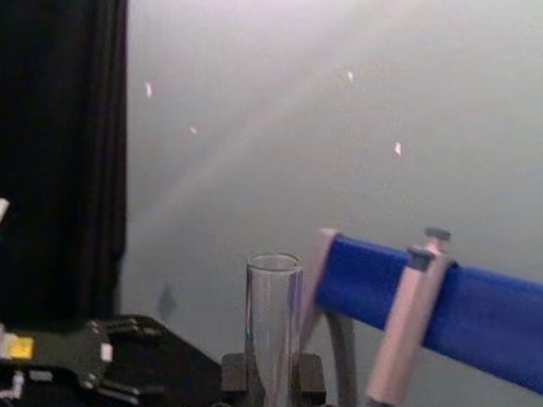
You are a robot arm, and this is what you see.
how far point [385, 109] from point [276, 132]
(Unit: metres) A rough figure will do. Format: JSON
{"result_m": 0.19}
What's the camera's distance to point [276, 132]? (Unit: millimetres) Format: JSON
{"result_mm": 718}
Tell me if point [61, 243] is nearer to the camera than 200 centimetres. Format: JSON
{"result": true}
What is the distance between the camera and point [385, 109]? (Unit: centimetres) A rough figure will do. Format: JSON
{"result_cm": 58}
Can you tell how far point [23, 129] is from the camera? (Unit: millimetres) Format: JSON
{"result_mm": 984}
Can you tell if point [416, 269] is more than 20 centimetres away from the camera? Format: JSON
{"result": true}
